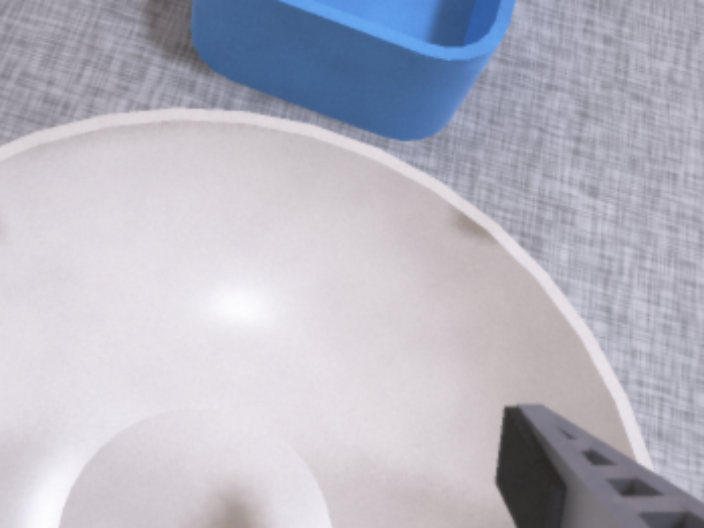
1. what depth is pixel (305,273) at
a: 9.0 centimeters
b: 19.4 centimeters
b
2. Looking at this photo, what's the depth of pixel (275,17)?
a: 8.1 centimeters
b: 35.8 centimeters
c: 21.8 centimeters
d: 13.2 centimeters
c
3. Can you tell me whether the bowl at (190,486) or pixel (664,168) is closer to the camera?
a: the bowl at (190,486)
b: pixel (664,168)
a
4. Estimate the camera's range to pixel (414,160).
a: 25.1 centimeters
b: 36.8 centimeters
a
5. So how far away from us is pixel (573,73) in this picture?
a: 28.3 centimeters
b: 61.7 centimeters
a
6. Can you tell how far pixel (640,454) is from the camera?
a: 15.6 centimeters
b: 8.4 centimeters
a
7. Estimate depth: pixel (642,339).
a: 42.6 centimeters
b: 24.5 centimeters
b
